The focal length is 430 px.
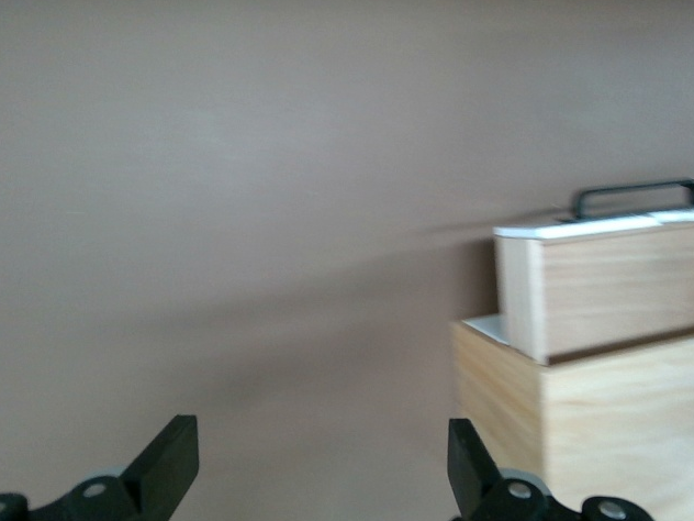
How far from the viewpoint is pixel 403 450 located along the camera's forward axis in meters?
0.610

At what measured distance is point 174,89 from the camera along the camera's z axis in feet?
1.614

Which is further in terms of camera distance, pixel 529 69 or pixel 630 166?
pixel 630 166

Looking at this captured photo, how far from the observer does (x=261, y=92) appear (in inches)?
20.18

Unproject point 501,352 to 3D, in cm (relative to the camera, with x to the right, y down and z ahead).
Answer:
(17.9, 10.7, 49.0)

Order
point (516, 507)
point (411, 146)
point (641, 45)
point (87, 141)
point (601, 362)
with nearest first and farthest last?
1. point (516, 507)
2. point (601, 362)
3. point (87, 141)
4. point (411, 146)
5. point (641, 45)

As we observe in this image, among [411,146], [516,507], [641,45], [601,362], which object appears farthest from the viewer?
[641,45]

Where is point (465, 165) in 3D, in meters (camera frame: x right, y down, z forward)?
(0.162, -0.130, 0.581)

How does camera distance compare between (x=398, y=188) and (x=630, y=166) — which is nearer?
(x=398, y=188)

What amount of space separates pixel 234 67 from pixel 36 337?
0.388 m

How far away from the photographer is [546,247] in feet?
1.576

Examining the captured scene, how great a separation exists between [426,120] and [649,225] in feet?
0.948

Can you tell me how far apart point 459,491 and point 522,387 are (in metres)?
0.360

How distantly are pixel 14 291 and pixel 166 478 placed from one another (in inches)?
18.74

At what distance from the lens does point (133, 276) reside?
50.4 cm

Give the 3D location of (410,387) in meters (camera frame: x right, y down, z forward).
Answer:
(0.090, 0.181, 0.602)

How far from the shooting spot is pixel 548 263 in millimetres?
484

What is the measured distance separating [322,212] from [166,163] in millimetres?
193

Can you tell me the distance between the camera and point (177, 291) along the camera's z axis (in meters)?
0.517

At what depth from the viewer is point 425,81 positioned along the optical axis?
554 mm

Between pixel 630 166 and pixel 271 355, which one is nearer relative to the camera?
pixel 271 355

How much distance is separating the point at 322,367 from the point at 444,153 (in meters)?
0.331

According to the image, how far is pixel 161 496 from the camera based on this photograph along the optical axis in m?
0.124
